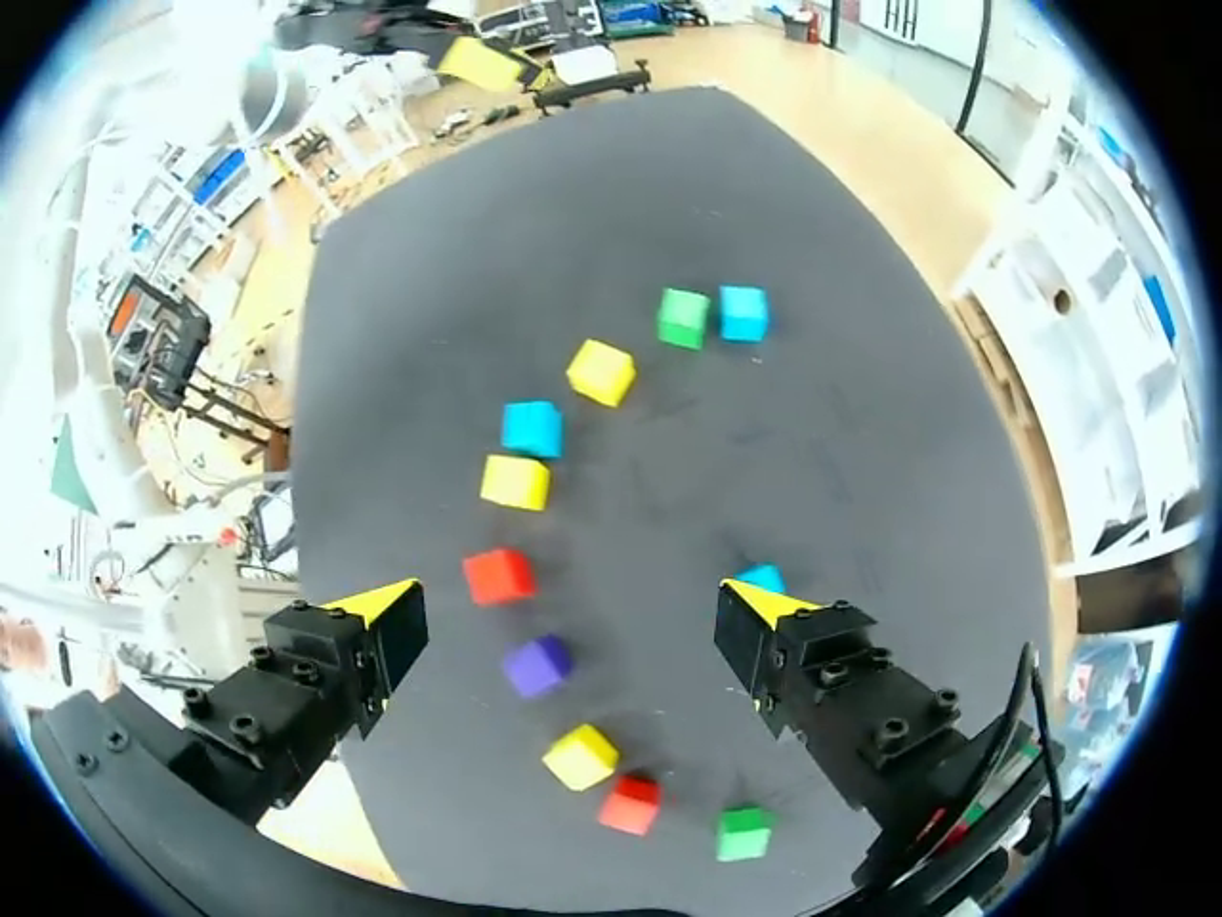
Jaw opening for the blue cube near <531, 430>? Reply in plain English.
A gripper closing on the blue cube near <531, 430> needs an opening of about 1.5 inches.
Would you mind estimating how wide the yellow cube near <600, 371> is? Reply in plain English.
The real width of the yellow cube near <600, 371> is roughly 1.6 inches.
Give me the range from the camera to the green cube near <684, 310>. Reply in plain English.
The distance from the camera to the green cube near <684, 310> is 10.8 inches.
